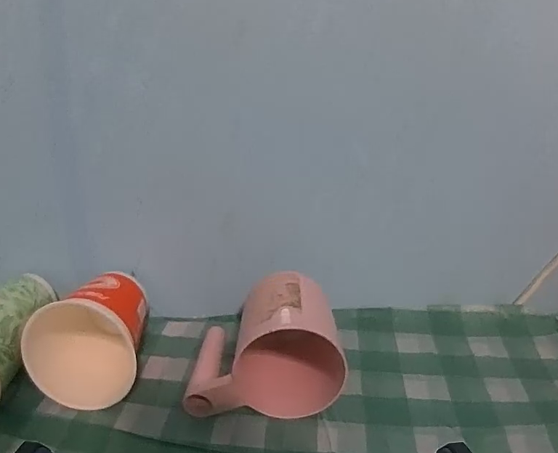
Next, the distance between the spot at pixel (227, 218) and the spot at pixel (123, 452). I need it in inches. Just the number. 8.2
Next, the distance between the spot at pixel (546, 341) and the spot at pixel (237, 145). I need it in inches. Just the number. 13.1
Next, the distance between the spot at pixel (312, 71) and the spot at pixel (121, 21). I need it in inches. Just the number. 6.2
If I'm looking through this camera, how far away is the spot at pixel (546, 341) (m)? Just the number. 0.365
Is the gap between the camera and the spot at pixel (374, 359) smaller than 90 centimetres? Yes.
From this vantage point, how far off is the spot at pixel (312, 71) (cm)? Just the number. 34.5
